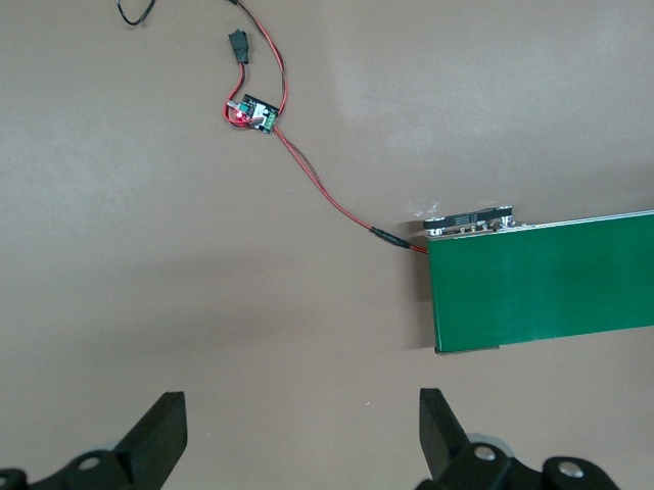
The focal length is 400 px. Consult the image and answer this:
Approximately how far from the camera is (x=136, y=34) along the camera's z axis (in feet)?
1.66

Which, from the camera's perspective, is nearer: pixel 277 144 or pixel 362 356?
pixel 277 144

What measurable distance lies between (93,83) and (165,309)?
319 millimetres

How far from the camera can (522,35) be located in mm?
512

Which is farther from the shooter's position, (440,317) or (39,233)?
(39,233)

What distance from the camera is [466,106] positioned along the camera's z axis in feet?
1.73

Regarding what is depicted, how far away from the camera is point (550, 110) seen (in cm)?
52.9

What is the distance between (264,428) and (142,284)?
283 millimetres

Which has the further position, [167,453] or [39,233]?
[39,233]

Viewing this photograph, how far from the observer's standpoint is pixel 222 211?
1.794 feet

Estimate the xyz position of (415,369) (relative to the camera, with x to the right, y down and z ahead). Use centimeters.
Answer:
(12.7, 17.9, 59.1)

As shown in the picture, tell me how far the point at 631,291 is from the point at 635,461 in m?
0.33

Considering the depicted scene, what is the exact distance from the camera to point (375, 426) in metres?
0.61

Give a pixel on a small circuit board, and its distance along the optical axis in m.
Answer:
[252, 113], 0.516 m

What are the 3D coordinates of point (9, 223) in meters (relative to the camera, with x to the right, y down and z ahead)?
(-0.445, -0.037, 0.545)

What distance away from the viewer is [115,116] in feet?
1.71

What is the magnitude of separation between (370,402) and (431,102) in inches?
17.38

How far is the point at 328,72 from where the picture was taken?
20.36 inches
